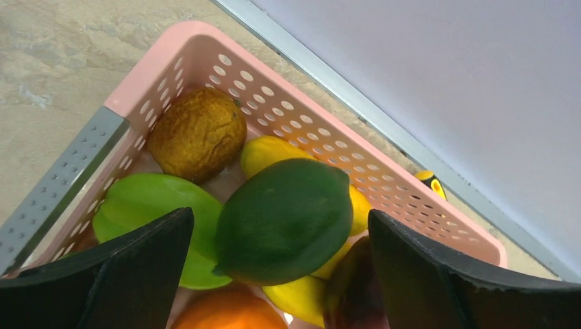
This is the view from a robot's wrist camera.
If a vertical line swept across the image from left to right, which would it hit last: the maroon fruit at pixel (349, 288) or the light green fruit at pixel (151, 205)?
the maroon fruit
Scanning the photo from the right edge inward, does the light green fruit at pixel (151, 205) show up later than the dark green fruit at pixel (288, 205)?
yes
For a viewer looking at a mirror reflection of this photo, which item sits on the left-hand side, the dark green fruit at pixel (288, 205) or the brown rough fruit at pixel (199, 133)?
the dark green fruit
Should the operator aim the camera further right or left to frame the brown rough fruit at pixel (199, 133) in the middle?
left
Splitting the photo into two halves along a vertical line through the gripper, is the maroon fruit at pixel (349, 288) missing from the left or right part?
left
